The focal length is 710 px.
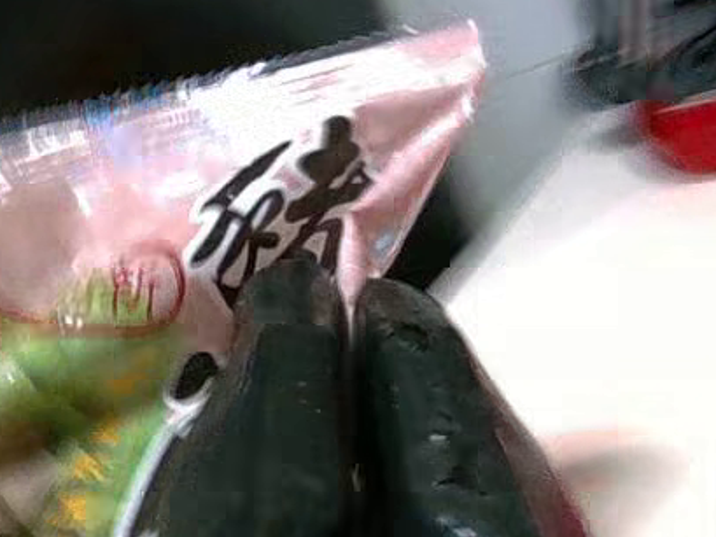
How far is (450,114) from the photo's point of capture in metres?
0.116

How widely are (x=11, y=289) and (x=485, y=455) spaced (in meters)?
0.068

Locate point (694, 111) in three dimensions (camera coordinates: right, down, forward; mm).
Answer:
(180, -86, 402)

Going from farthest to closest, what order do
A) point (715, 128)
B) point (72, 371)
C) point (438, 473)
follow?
1. point (715, 128)
2. point (72, 371)
3. point (438, 473)

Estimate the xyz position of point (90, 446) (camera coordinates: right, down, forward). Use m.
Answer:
(-0.038, 0.025, 0.098)

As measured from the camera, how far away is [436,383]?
0.068 m

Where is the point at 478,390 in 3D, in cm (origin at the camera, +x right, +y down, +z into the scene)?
(1.1, 1.1, 6.9)

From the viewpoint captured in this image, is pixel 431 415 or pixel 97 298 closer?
pixel 431 415

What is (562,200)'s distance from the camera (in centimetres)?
47.3

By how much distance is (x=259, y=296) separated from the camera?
0.082m

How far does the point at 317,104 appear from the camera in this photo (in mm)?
106

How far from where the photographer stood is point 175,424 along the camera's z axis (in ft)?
0.332

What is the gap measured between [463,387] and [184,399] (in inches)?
1.92

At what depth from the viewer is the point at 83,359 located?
3.73 inches

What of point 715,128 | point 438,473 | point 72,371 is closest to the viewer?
point 438,473

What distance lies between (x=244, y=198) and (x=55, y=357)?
0.117 feet

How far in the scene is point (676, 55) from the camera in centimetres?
45.0

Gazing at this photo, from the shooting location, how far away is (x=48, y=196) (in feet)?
0.320

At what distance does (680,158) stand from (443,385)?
0.394 meters

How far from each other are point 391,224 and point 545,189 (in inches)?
15.96

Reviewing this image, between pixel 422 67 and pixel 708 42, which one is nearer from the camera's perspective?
pixel 422 67

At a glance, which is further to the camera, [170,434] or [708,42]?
[708,42]
